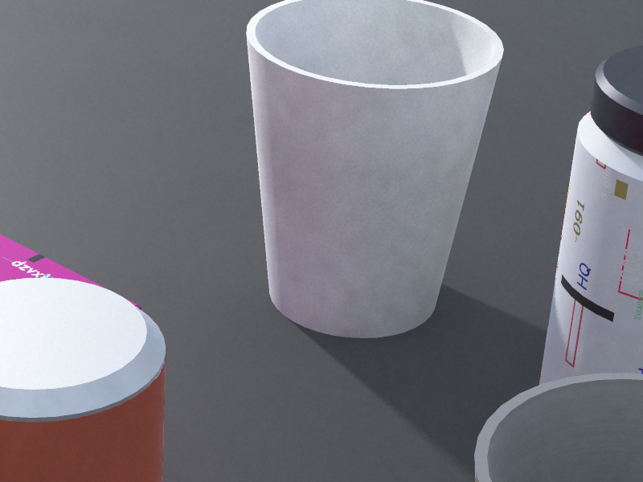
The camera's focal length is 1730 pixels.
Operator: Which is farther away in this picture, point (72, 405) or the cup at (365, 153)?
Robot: the cup at (365, 153)
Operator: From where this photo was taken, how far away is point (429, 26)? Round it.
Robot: ~64 centimeters
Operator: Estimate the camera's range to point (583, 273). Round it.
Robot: ~51 centimeters
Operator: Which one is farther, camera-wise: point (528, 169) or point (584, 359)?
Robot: point (528, 169)
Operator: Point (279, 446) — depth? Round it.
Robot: ~56 centimeters
